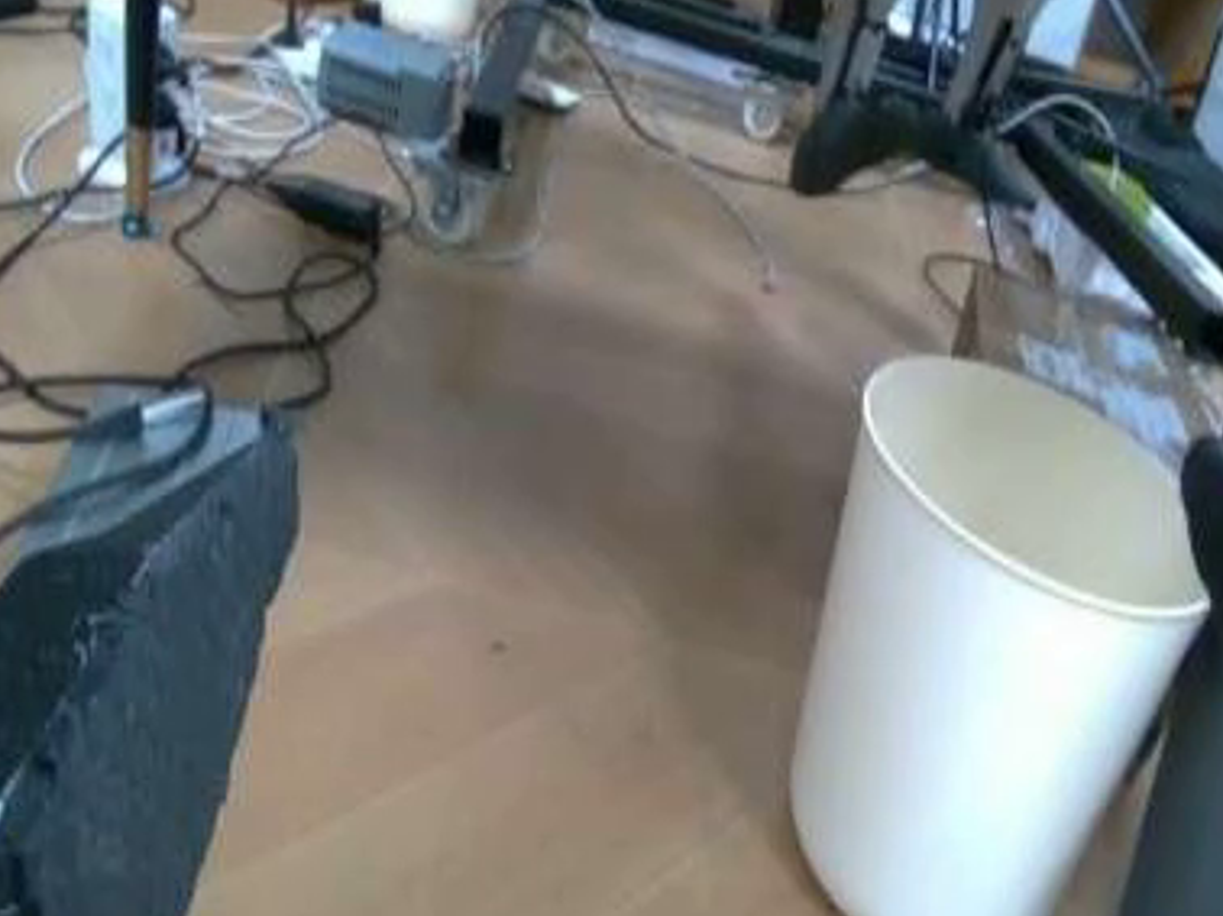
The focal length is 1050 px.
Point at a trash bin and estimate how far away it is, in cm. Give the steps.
Position in the image: (1017, 603)
Opposite edges: (819, 640), (1152, 705)
Apparent size = √((1152 − 819)² + (705 − 640)²) = 339 px
Real size ≈ 19.4 cm
Distance from the camera = focal length × real size ÷ apparent size = 1050 × 19.4 ÷ 339 = 60.1 cm
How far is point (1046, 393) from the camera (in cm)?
73.1
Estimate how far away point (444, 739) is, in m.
0.74
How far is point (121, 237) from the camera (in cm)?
114.9
